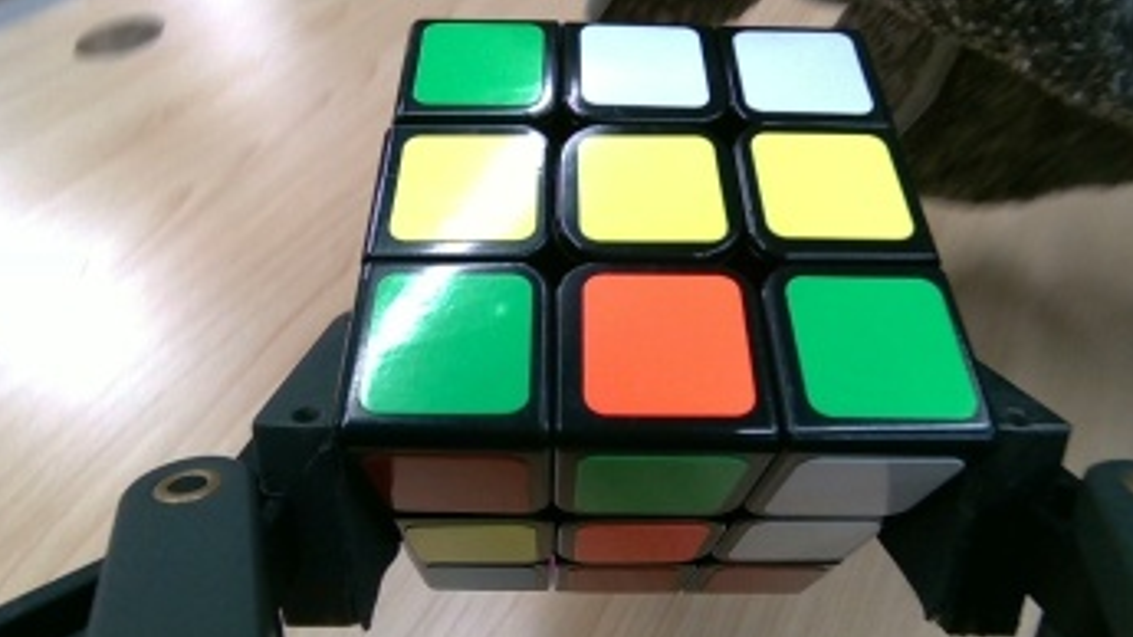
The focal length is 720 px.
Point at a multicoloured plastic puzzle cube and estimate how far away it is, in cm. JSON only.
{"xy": [661, 382], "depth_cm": 5.7}
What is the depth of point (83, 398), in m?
0.222
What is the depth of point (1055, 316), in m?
0.219
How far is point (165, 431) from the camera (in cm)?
21.1
